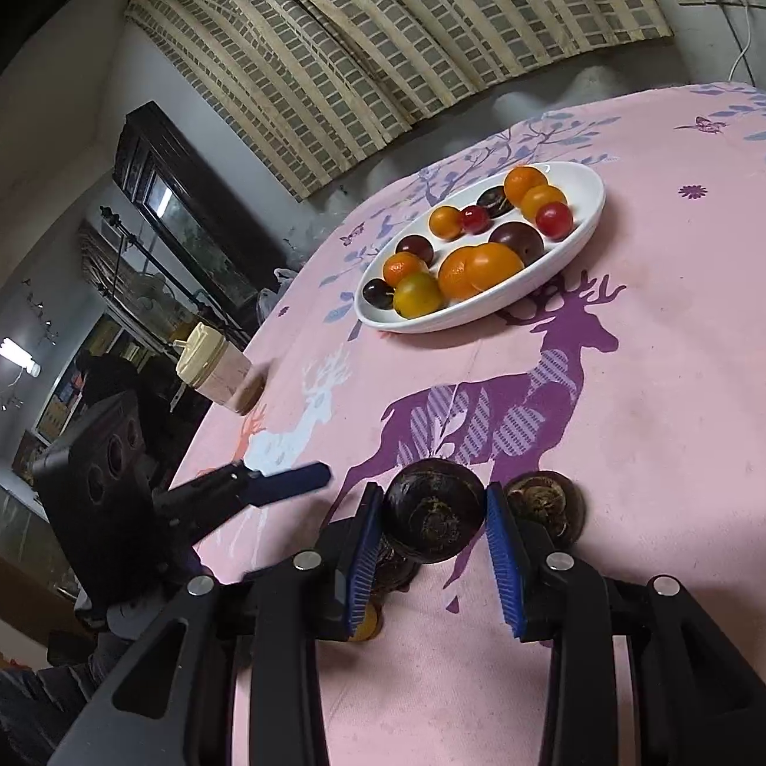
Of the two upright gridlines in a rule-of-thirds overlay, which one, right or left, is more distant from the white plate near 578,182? left
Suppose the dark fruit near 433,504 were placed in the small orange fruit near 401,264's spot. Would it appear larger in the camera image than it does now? no
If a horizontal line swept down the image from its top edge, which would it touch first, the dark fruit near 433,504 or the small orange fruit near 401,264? the small orange fruit
